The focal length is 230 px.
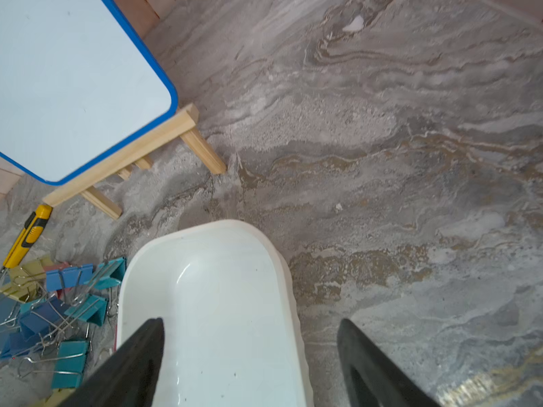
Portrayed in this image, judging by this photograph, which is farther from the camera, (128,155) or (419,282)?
(128,155)

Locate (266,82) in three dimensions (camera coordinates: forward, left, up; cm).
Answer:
(29.0, 0.8, 14.5)

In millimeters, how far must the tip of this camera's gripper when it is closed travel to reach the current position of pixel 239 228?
97

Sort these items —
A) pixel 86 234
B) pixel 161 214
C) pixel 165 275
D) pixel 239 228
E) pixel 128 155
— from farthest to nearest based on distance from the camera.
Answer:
pixel 86 234 → pixel 161 214 → pixel 165 275 → pixel 128 155 → pixel 239 228

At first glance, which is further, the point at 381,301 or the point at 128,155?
the point at 128,155

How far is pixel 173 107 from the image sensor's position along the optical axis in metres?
0.204

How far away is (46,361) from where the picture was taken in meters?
0.317

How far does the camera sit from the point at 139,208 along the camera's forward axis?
317 millimetres

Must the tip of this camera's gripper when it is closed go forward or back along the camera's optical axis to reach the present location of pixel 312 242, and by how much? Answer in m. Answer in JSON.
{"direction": "forward", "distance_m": 0.131}

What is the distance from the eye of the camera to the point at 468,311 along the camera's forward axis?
7.10 inches

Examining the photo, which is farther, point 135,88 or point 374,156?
point 374,156

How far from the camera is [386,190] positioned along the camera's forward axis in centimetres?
21.6

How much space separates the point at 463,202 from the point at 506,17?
0.528 ft

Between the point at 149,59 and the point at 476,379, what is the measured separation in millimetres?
324

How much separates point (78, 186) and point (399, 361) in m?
0.351

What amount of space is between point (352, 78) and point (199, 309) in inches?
11.37

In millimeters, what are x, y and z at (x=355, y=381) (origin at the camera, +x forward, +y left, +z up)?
(85, -29, -59)

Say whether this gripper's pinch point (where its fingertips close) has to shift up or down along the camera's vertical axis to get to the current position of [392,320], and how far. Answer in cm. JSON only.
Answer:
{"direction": "down", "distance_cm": 3.7}

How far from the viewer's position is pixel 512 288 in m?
0.176

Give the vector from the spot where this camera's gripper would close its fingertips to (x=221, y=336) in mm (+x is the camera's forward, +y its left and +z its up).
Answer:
(136, 43, -78)

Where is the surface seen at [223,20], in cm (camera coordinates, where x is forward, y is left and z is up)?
(34.5, 7.6, 26.5)

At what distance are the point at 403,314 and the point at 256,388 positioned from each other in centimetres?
14.1

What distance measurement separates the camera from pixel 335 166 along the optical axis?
23.6 cm

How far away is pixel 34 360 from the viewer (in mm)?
326

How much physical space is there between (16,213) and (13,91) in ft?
1.468

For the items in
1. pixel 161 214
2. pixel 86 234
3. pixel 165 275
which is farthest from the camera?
pixel 86 234

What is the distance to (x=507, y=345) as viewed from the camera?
0.170 m
